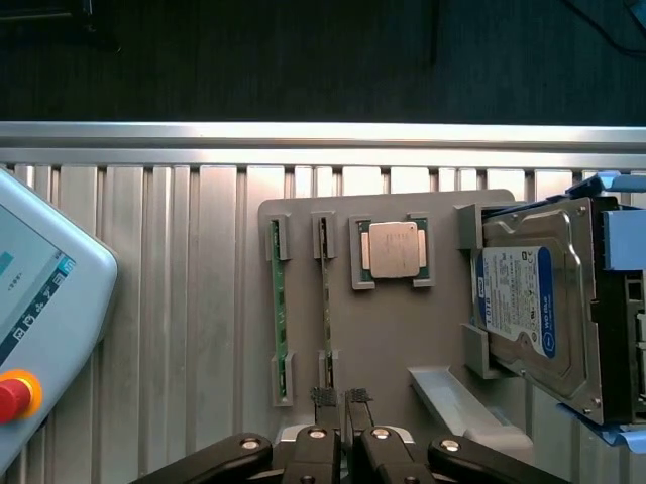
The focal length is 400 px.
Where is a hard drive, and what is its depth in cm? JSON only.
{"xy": [520, 304], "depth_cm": 23.6}
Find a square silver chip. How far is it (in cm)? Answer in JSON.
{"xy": [393, 249], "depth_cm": 30.7}
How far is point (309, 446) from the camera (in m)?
0.088
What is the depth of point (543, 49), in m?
1.205
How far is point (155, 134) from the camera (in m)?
0.333
